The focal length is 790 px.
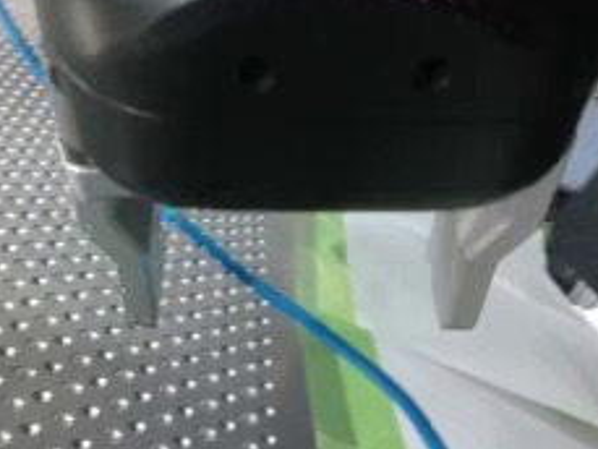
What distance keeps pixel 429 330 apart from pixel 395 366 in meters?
0.08

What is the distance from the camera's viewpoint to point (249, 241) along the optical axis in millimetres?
525

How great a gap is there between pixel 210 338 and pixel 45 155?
0.610ft

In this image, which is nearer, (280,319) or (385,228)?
(280,319)

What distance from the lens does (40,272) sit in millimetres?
383

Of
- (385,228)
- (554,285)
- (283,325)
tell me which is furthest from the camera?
(554,285)

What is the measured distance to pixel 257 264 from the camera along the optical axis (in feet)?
1.64

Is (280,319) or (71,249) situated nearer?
(71,249)

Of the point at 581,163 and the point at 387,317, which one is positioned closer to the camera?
the point at 387,317

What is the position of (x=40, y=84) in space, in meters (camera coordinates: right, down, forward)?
(-0.197, -0.107, 0.600)

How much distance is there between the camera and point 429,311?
0.57 m

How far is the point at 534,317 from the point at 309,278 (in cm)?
26.2

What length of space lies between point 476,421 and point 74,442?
0.25 meters

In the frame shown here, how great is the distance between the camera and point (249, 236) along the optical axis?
53.1 centimetres

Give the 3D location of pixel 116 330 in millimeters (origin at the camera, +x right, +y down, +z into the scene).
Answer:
(-87, 50, 370)

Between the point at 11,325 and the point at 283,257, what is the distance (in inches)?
8.68

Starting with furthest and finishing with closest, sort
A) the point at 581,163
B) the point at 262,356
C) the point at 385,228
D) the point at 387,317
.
1. the point at 581,163
2. the point at 385,228
3. the point at 387,317
4. the point at 262,356

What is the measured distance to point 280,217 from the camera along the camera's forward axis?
58.3 cm

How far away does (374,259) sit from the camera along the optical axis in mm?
601

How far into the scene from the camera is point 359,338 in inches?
18.65

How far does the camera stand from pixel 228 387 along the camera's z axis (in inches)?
14.56

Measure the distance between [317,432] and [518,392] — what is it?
194mm

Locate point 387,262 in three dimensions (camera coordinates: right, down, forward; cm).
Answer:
(6.8, 2.9, 61.3)
